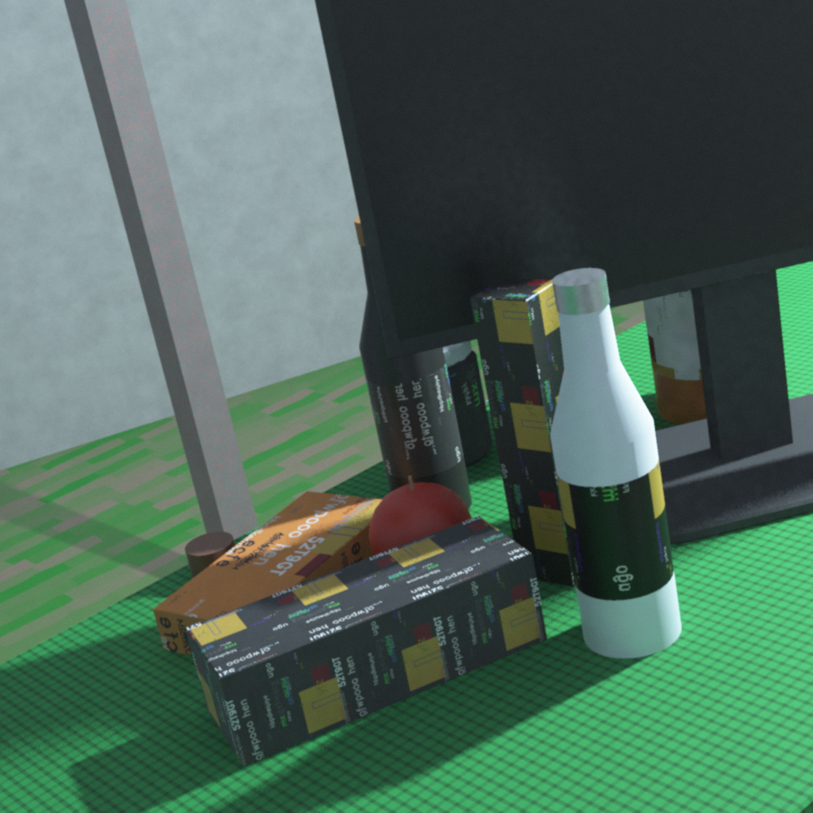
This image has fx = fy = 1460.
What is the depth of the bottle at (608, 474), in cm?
87.9
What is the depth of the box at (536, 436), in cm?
96.9
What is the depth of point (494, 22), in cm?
93.1
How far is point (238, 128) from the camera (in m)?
3.706
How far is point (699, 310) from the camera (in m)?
1.043
